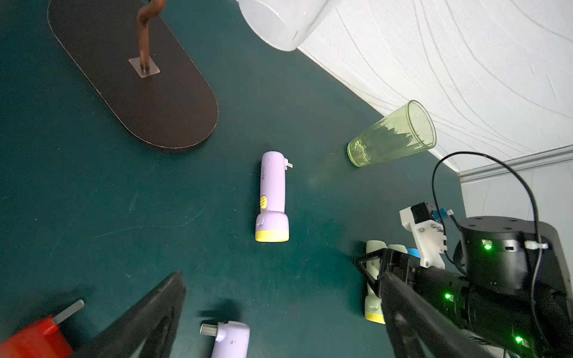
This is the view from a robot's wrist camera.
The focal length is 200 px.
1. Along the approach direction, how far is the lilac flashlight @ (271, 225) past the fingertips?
138 millimetres
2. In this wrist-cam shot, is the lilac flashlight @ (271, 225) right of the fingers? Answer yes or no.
no
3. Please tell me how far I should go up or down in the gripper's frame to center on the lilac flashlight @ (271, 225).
84 millimetres down
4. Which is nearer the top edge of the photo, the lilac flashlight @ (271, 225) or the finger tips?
the lilac flashlight @ (271, 225)
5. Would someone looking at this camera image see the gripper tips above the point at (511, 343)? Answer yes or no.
yes
